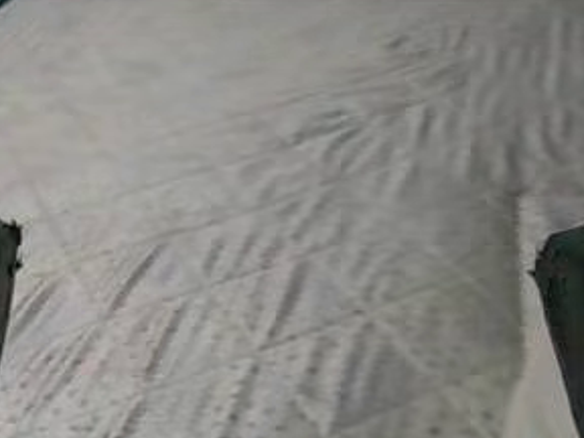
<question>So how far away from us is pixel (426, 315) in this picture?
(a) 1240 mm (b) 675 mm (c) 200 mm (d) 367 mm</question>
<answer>b</answer>
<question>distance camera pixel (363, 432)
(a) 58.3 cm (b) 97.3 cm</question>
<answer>a</answer>
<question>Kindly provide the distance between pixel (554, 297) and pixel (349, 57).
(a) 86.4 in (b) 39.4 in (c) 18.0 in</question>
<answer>b</answer>
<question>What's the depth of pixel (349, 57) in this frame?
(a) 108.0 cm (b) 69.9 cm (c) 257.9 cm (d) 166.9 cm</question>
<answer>a</answer>
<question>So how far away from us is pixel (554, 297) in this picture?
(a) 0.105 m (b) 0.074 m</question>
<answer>a</answer>
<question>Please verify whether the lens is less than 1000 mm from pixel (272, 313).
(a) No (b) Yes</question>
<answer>b</answer>
